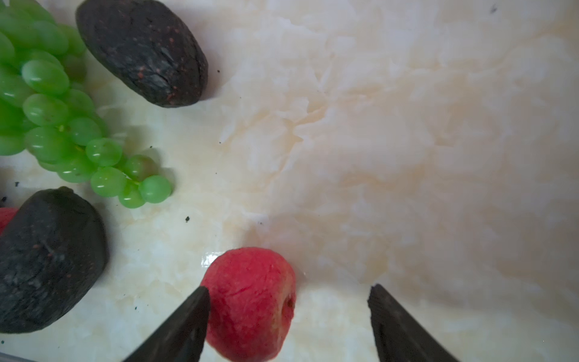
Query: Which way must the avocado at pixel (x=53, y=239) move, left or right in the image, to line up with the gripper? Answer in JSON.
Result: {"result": "right"}
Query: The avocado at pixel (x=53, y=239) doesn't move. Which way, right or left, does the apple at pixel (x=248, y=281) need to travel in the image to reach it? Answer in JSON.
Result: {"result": "left"}
